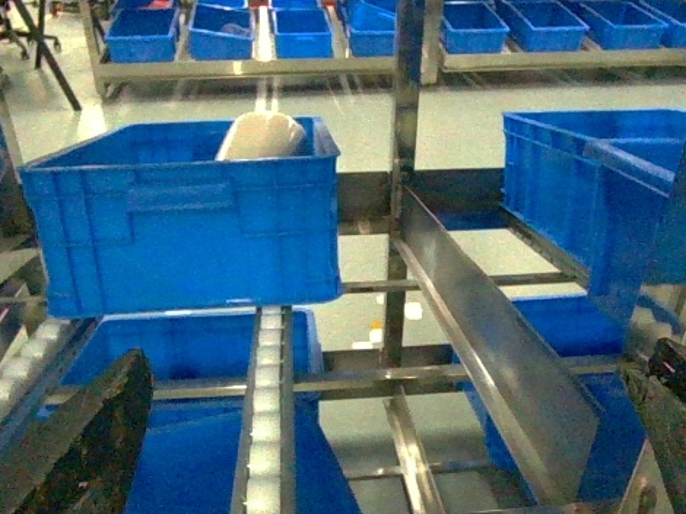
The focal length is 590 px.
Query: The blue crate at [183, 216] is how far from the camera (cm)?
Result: It's about 59.3 centimetres away.
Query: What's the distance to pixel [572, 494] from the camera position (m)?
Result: It's about 0.409 metres away.
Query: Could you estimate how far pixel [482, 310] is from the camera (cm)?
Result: It's roughly 58.8 centimetres from the lens.
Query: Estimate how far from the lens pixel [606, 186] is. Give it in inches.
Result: 23.4 inches, roughly.
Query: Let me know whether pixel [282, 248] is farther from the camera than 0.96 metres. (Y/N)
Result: N.
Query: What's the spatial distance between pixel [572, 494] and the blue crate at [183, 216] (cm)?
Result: 42.0 centimetres
